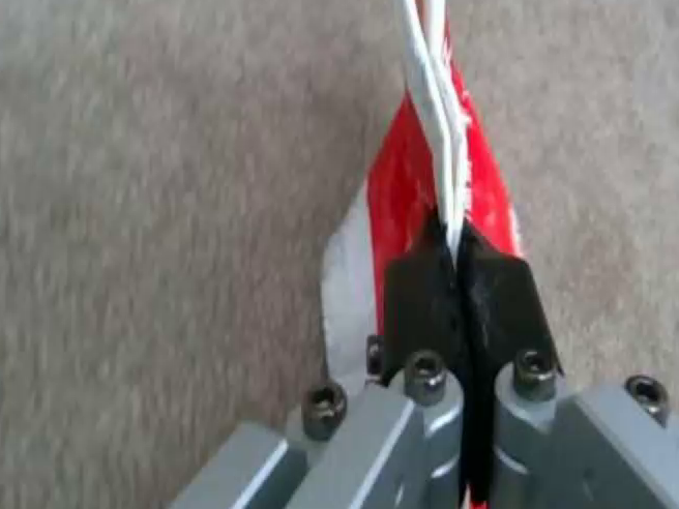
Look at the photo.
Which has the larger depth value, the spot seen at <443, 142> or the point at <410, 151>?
the point at <410, 151>

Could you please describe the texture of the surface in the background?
It looks like a speckled, carpet-like surface in greyish beige.

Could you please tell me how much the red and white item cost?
I can't tell from the photo.

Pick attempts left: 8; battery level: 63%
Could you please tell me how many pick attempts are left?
8 pick attempts

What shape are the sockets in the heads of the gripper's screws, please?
They look hexagonal.

